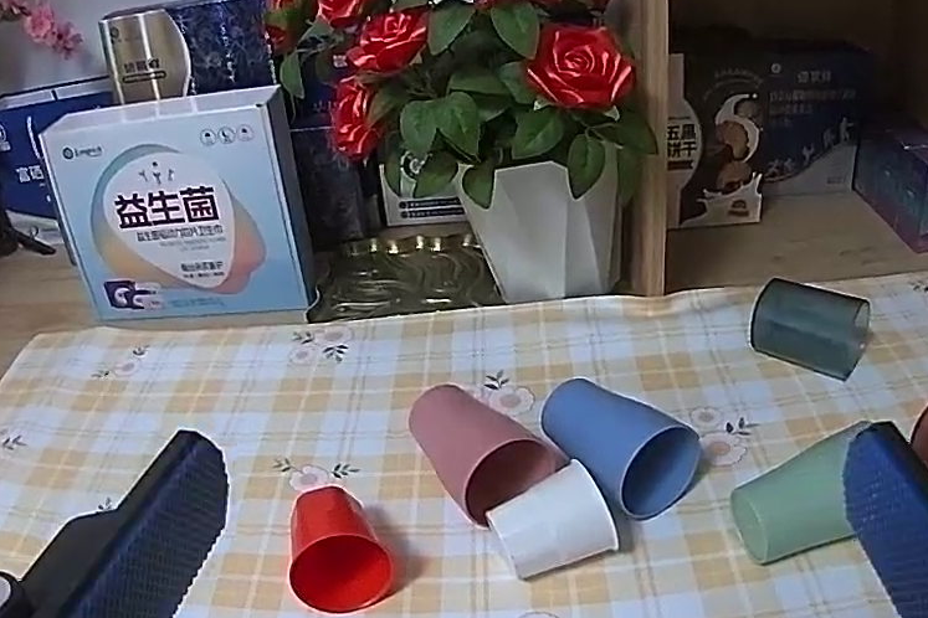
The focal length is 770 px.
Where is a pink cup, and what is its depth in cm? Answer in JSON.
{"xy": [462, 438], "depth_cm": 49.7}
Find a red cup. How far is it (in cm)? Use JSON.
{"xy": [338, 572], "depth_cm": 45.3}
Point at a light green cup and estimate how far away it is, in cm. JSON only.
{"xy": [786, 511], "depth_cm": 43.3}
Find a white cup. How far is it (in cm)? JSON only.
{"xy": [559, 523], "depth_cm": 44.0}
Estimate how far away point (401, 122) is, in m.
0.59
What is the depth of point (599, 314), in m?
0.72
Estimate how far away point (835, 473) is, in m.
0.44
